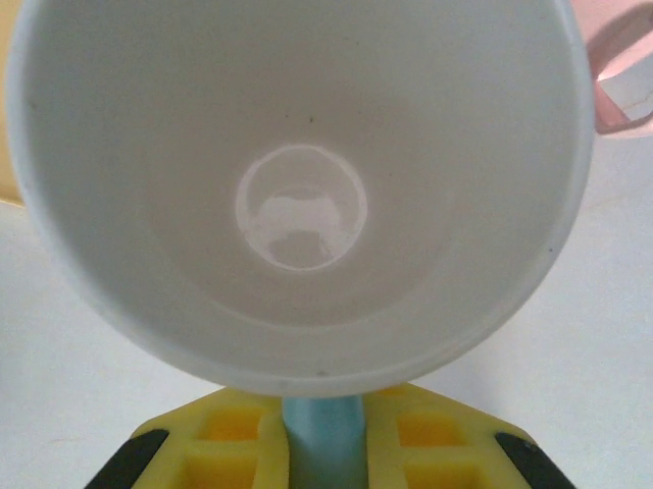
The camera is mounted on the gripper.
- What is the distance between the camera and the surface at (118,139)? Answer in m. Leave out the unit.
= 0.07
- What is the distance between the camera and the surface at (313,107)? Answer in m. Leave out the unit.
= 0.12
- What is the distance between the camera and the surface at (339,222)? Answer in m. Leave out the unit.
= 0.15
